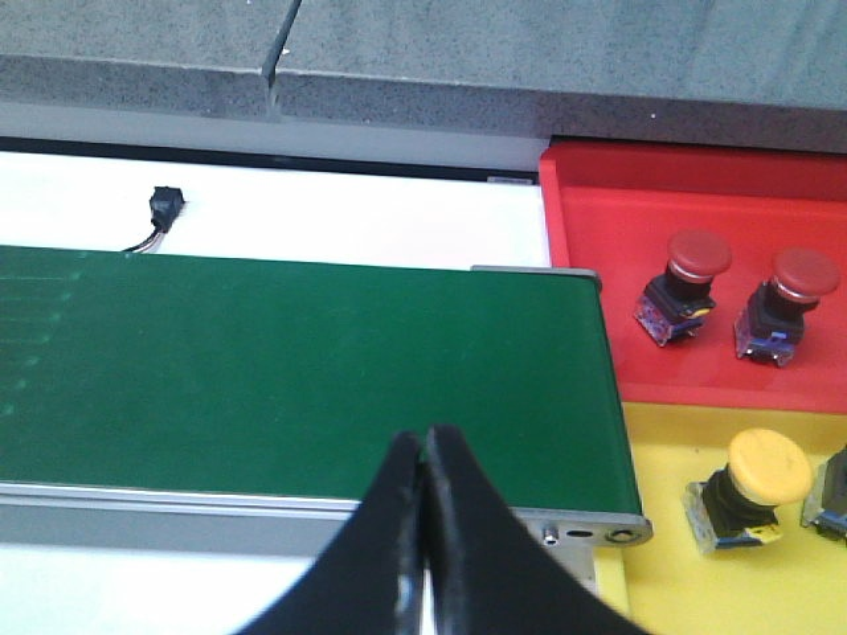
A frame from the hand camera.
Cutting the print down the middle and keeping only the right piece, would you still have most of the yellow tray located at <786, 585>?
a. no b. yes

b

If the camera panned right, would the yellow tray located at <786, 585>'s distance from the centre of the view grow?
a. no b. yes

a

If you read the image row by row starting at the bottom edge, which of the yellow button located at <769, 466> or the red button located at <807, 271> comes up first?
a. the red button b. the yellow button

b

